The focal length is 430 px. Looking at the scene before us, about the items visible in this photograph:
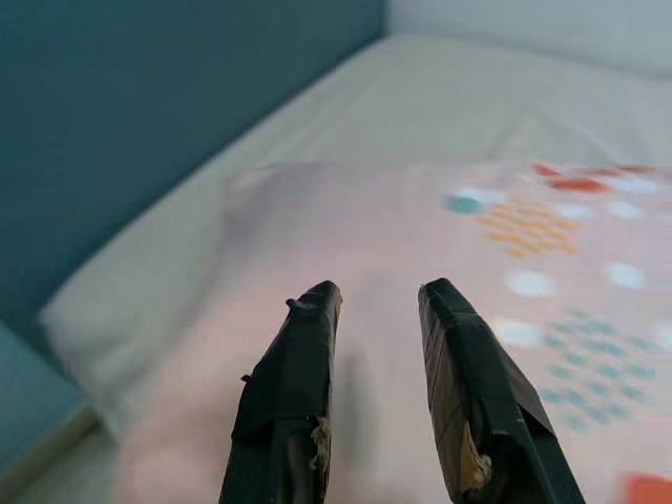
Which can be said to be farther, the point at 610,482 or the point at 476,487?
the point at 610,482

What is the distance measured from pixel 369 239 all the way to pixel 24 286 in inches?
17.67

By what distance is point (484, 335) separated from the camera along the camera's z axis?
0.258ft

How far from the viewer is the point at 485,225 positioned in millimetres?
280

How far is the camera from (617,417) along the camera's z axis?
20.5cm

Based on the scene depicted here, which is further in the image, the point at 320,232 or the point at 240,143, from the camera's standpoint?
the point at 240,143

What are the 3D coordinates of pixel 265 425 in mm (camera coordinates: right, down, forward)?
(-11, 27, 65)

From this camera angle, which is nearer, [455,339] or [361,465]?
[455,339]

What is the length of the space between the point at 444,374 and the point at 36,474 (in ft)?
3.29

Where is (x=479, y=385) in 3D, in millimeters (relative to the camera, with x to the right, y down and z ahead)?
(23, 22, 68)

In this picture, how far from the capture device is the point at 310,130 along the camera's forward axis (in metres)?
0.67

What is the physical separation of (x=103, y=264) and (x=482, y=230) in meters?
0.45

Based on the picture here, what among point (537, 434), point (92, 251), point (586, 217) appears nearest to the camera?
point (537, 434)

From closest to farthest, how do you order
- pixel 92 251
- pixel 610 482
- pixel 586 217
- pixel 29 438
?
pixel 610 482, pixel 586 217, pixel 92 251, pixel 29 438

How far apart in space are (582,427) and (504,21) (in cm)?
86.2

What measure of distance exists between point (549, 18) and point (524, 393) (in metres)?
0.96

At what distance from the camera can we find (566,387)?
213 millimetres

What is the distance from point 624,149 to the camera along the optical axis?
0.58 meters

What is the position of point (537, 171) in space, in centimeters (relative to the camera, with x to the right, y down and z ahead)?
(15.4, -5.9, 32.9)

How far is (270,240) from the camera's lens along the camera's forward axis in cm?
31.1

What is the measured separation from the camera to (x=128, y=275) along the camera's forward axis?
51.0cm

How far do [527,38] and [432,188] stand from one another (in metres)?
0.72

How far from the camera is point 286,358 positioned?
0.246 feet
